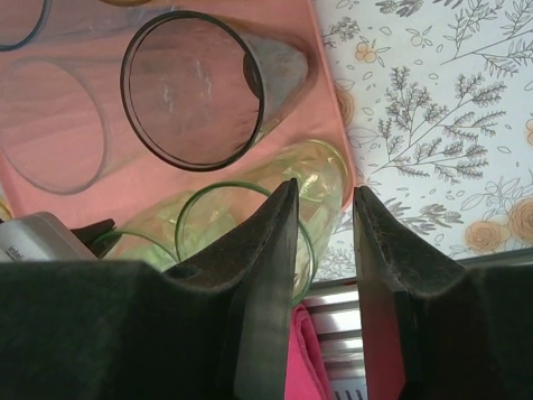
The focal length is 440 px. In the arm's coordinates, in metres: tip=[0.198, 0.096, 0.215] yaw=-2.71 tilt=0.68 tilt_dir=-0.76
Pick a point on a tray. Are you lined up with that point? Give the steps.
Tray: pixel (145, 178)
Where the gripper would land, going straight down: (405, 100)
Error right in the picture ≈ -0.242 m
Error up in the picture ≈ -0.084 m
Picture right, in the arm's axes = (cos(yaw), sin(yaw)) = (cos(-2.71), sin(-2.71)) = (-0.908, -0.418)
Picture up, in the arm's axes = (-sin(yaw), cos(yaw)) = (0.418, -0.908)
Move = error right × picture right + error up × picture up = -0.242 × (-0.908, -0.418) + (-0.084) × (0.418, -0.908) = (0.185, 0.177) m
New position = tip + move = (0.198, 0.096) + (0.185, 0.177) = (0.383, 0.273) m
Length of the move = √(0.185² + 0.177²) = 0.256 m
Lined up (within 0.02 m)? 0.256 ≥ 0.02, so no
